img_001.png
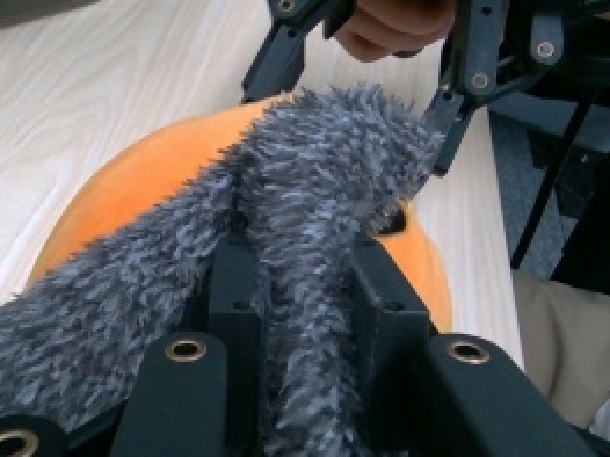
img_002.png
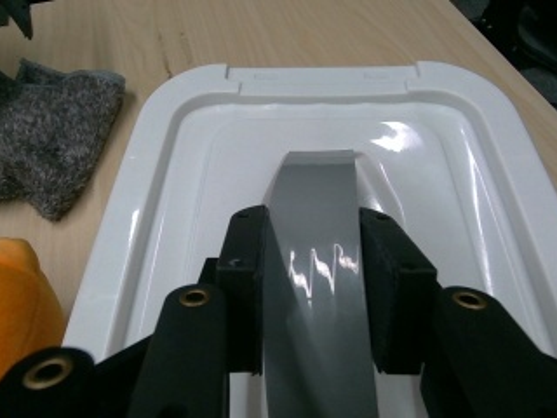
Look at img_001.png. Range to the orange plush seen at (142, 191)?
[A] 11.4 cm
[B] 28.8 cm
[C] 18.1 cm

[A] 11.4 cm

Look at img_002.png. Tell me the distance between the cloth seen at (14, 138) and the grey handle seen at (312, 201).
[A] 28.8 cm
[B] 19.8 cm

[A] 28.8 cm

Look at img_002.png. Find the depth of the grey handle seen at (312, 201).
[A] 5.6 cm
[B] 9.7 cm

[B] 9.7 cm

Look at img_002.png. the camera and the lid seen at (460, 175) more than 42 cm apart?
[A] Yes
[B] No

[B] No

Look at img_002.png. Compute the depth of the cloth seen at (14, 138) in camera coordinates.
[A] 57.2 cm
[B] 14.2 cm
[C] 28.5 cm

[C] 28.5 cm

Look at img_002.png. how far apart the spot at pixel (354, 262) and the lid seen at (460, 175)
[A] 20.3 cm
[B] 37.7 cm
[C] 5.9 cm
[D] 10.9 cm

[D] 10.9 cm

